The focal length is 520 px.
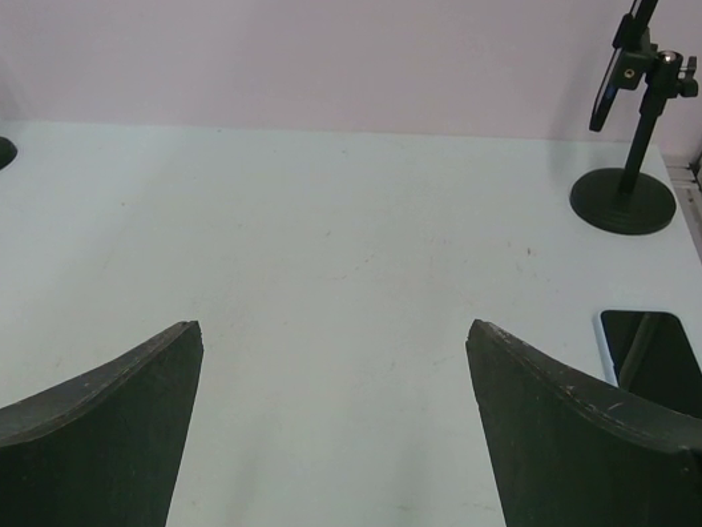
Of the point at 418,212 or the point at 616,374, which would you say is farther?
the point at 418,212

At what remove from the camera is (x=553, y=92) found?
0.69 meters

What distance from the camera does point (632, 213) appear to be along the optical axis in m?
0.59

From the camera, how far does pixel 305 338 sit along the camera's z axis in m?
0.51

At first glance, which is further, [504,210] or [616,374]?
[504,210]

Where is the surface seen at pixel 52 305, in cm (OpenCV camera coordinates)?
(-33.4, 4.7, 56.9)

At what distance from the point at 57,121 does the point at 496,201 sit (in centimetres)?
75.1

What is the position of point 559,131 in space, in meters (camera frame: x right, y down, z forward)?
(0.286, -0.182, 0.723)

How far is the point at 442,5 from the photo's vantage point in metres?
0.64

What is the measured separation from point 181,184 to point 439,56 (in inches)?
15.28

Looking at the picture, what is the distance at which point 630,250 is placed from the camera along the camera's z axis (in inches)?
22.25

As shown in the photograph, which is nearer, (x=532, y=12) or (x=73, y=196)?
(x=532, y=12)

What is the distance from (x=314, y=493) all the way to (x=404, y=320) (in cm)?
18.9

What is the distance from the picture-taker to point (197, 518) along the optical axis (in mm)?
391

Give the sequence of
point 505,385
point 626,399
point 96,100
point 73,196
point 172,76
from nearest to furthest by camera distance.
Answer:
point 626,399
point 505,385
point 73,196
point 172,76
point 96,100

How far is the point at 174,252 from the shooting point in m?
0.62

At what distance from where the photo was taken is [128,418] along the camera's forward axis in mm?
97

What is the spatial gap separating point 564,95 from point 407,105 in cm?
20.7

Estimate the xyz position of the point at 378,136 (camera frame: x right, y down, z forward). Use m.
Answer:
(0.040, -0.187, 0.772)

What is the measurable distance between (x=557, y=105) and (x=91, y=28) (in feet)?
2.23

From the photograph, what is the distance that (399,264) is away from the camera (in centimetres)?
57.6

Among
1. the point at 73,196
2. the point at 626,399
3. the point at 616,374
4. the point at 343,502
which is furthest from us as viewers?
the point at 73,196

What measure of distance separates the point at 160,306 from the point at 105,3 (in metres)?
0.47
